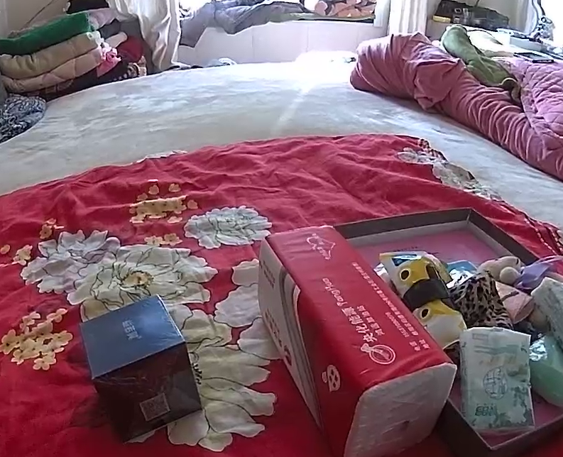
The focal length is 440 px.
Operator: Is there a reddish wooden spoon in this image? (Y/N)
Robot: N
Operator: Find a dark blue box. Give the pixel, then the depth in cm.
Robot: column 140, row 362, 28.8cm
Operator: At which pixel can you see a green pouch, and how far away, in cm?
Robot: column 552, row 366, 28.4cm
Operator: Where in the image do you see a yellow-black toy, and how far from the camera (in cm)?
Robot: column 421, row 288, 34.3cm
Operator: How far is the spot at column 197, row 210 located from the spot at column 27, row 269 in cm? Just the number.
Robot: 25.2
Operator: Quick one: depth of the long red tissue pack at column 346, row 338 in cm? Just the number.
Robot: 26.3
